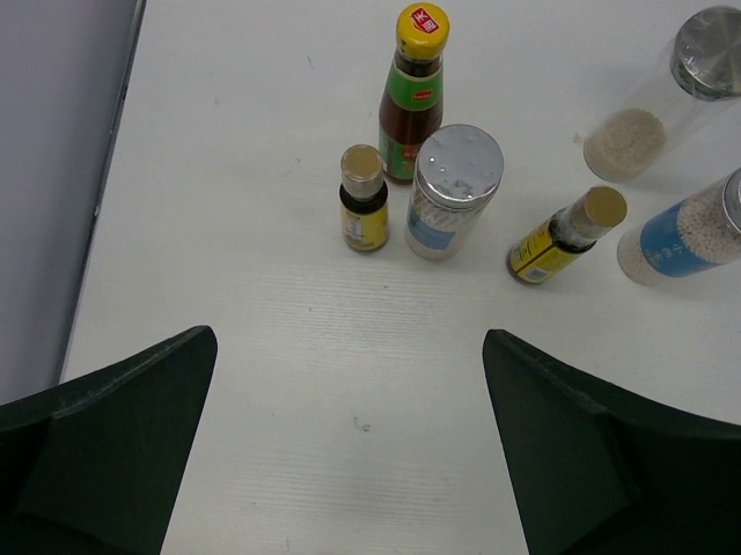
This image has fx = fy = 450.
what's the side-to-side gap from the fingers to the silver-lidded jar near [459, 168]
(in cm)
Right by 6 centimeters.
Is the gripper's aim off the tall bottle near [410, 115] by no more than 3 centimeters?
No.
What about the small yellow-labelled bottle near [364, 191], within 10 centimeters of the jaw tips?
No.
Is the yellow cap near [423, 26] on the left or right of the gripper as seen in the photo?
Right.
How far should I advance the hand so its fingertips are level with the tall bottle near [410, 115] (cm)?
23 centimeters.
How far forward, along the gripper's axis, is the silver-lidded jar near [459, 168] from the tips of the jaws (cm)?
16 centimeters.
